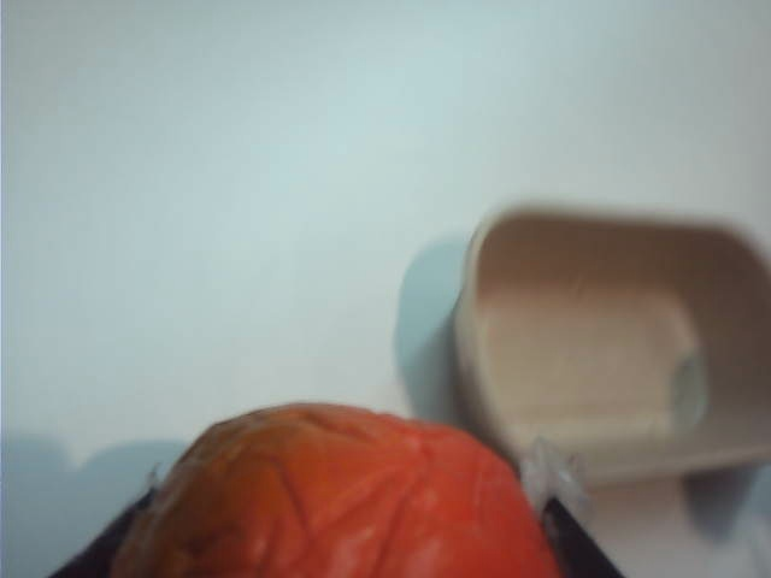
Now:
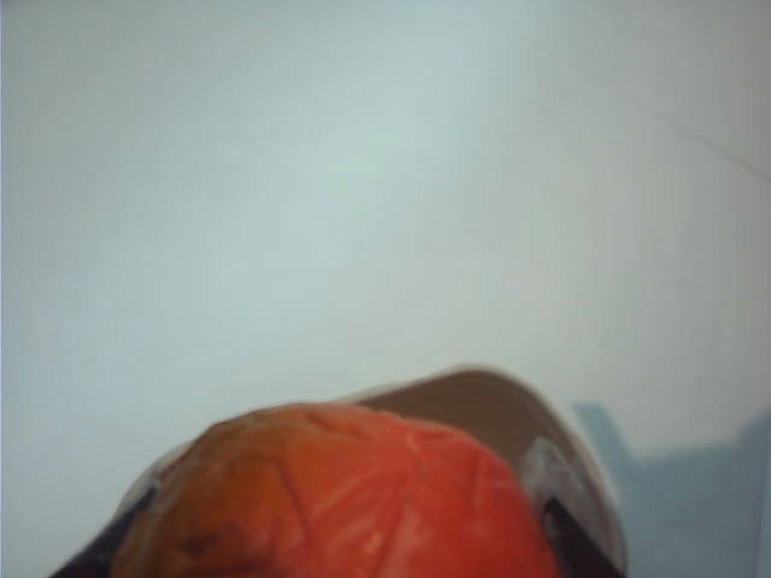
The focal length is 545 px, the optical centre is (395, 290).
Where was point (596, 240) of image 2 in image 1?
out of view
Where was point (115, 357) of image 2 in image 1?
[410, 138]
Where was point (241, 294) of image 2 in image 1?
[504, 120]
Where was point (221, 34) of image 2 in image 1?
out of view
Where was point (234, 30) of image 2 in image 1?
out of view
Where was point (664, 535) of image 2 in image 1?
out of view
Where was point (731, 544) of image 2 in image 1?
out of view
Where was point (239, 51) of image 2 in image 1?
out of view
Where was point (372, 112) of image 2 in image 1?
out of view
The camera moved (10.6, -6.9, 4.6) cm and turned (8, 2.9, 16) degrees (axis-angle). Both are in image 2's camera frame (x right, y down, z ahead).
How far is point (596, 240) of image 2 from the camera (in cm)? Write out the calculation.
Match in image 1: out of view, so can't triangulate
Depth by eye ≈ 40.1 cm
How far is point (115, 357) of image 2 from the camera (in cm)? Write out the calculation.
Match in image 1: (410, 138)
Lens distortion: small
Corrected for the turn = (410, 138) rotated by (-8, -2.9, -16) degrees = (352, 222)
Disparity in x = 352 − 115 = 237 px
Pixels from centre = 352 − 395 = -43 px
Depth = (focal length × move right − pixels from centre × move ahead) / disparity = (545 × 10.6 − (-43) × 4.6) / 237 = (5777 − (-197.8)) / 237 = 5974.8 / 237 = 25.2 cm
